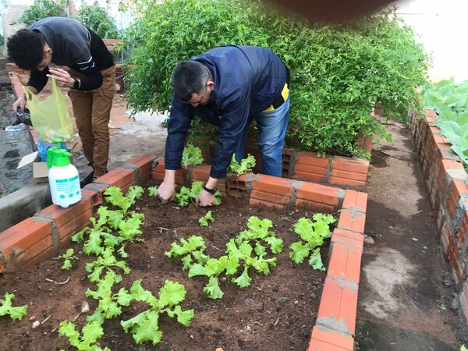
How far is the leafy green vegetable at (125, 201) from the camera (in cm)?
291.6
